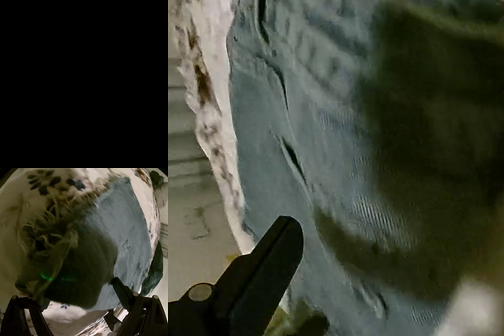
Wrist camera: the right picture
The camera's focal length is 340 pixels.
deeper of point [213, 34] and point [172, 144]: point [172, 144]
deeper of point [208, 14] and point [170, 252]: point [170, 252]
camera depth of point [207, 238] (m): 1.46
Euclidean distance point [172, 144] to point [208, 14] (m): 1.05
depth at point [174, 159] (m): 1.35
